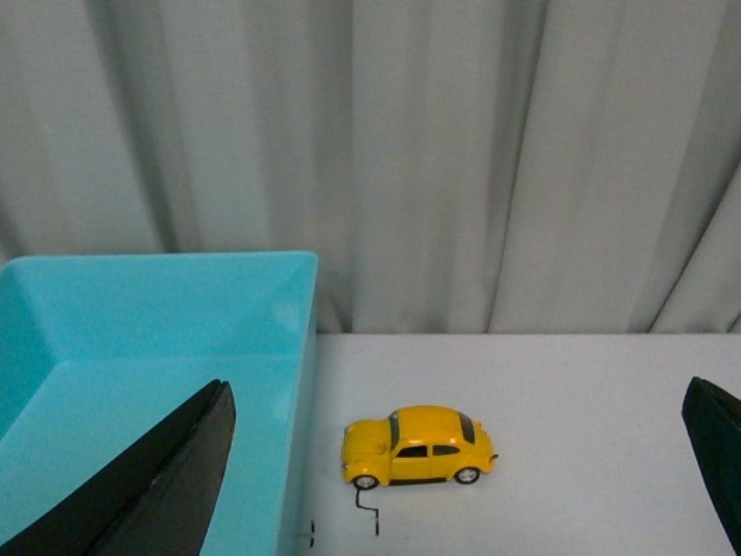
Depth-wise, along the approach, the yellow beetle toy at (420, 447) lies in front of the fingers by 185 mm.
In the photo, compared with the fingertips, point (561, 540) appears lower.
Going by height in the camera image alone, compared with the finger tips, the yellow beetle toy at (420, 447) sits lower.
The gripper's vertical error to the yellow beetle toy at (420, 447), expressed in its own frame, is 221 mm down.
